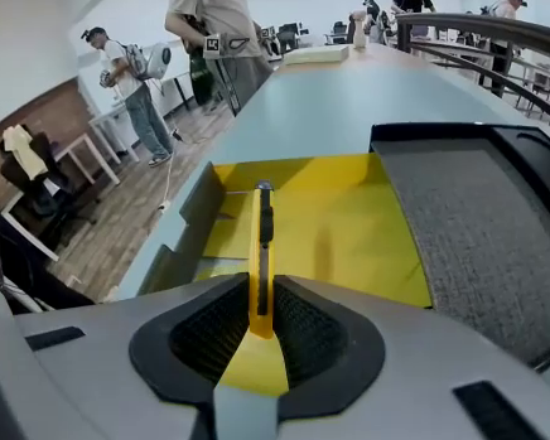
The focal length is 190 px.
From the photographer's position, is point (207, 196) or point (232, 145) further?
point (232, 145)

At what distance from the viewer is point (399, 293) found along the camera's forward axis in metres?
0.142

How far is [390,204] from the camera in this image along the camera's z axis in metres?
0.191

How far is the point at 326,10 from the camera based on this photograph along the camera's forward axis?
10.775 feet

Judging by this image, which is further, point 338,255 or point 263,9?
point 263,9

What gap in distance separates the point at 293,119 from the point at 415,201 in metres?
0.329

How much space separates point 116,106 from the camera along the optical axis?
1742mm

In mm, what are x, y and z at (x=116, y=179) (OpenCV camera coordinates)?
(-1900, -408, 1823)

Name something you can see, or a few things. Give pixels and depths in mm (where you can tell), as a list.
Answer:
- yellow tray [347, 222]: 191 mm
- slim yellow utility knife [263, 242]

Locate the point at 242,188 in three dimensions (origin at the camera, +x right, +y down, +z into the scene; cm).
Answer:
(-4.1, -4.0, 23.8)

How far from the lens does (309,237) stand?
0.624ft

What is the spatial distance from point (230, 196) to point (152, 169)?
224.2cm

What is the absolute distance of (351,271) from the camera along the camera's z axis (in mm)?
161

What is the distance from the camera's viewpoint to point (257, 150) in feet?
1.021

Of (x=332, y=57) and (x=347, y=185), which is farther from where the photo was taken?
(x=332, y=57)

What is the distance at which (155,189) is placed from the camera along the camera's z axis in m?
1.653

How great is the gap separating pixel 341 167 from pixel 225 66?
1.058m

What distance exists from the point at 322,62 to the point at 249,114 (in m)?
0.697
